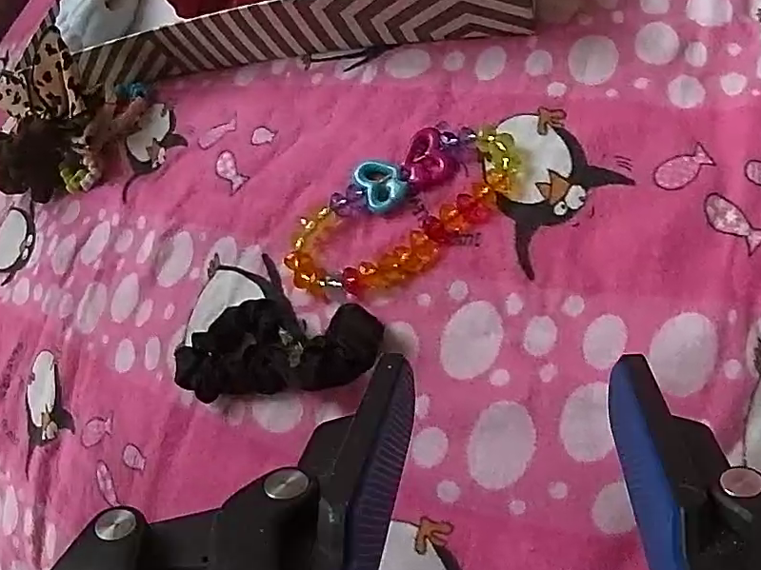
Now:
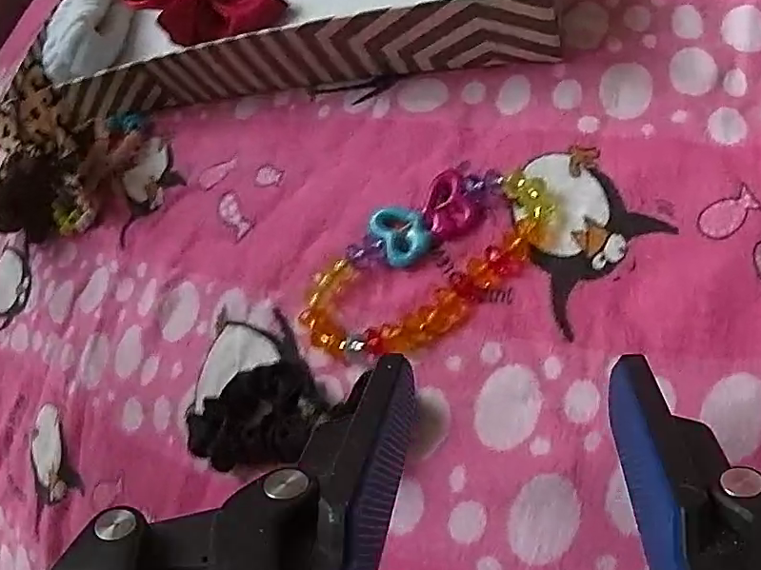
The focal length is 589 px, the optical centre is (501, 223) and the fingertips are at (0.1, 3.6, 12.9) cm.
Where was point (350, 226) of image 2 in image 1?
[335, 177]
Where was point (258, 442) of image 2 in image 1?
[240, 372]
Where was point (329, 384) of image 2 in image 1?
[309, 321]
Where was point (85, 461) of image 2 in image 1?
[77, 401]
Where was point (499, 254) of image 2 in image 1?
[468, 201]
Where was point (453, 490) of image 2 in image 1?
[418, 417]
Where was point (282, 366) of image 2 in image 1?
[266, 302]
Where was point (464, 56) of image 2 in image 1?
[446, 28]
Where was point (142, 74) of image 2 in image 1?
[150, 43]
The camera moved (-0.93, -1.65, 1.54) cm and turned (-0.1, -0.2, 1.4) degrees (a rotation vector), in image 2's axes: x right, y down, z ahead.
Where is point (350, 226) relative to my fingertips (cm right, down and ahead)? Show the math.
In image 1: (335, 177)
Lens distortion: small
Corrected for the turn = (335, 177) rotated by (0.1, 0.2, -1.4) degrees = (336, 180)
Disparity in y = 180 - 226 = -46 px
Pixels from centre = 180 - 223 = -43 px
Depth = (focal length · move down - pixels from centre · move ahead) / disparity = (589 · (-1.65) - (-43) · 1.54) / (-46) = (-971.85 - (-66.22)) / (-46) = -905.63 / (-46) = 19.7 cm
Right of the camera = (x - centre x) · depth / focal length = (350 - 501) · 19.7 / 589 = -5.1 cm
Down from the camera = (y - centre y) · depth / focal length = (226 - 223) · 19.7 / 589 = 0.1 cm
Offset = (right, down, depth) - fingertips = (-5.1, 0.1, 19.7) - (0.1, 3.6, 12.9) = (-5.2, -3.5, 6.8) cm
Is that point where the fingertips would close? no
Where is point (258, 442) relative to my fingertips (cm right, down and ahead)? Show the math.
In image 1: (240, 372)
Lens distortion: too large to triangulate
Depth by eye ≈ 15.7 cm
Right of the camera ≈ -7.3 cm
Down from the camera ≈ 6.6 cm
Offset = (right, down, depth) - fingertips = (-7.3, 6.6, 15.7) - (0.1, 3.6, 12.9) = (-7.4, 3.0, 2.8) cm
Is that point where the fingertips would close? no
